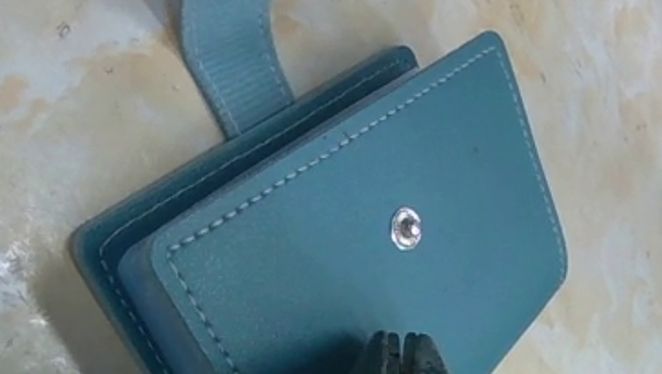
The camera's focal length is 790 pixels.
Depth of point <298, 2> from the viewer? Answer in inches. Around 7.3 inches
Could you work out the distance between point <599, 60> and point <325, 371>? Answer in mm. Around 187 millimetres
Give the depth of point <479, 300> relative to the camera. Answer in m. Around 0.171 metres
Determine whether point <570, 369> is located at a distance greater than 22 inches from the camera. Nope
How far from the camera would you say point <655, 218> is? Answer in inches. Around 11.4 inches
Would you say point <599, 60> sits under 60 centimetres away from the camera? Yep
